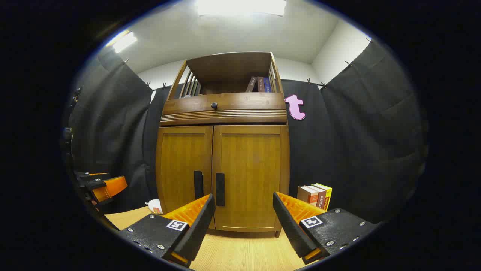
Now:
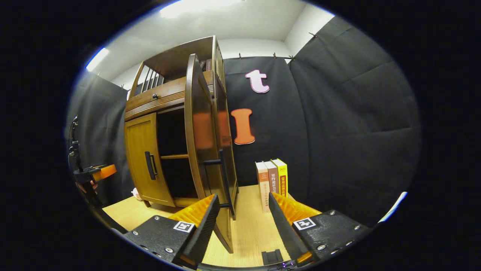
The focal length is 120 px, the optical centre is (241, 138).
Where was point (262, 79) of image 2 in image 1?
[299, 105]
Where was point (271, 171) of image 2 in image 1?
[320, 193]
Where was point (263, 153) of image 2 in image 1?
[297, 178]
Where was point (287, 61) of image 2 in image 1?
[319, 88]
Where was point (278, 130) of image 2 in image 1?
[310, 157]
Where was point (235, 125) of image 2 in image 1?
hidden
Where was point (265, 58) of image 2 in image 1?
[300, 83]
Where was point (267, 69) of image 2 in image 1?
[302, 94]
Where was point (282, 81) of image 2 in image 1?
[315, 108]
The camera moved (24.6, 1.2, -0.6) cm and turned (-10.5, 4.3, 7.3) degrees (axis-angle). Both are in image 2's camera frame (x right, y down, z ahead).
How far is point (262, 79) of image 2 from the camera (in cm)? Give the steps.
Same point in image 1: (299, 105)
Lens distortion: too large to triangulate
Depth by eye ~ 107.9 cm
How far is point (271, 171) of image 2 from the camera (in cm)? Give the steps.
Same point in image 1: (320, 193)
Lens distortion: too large to triangulate
Depth by eye ~ 49.7 cm
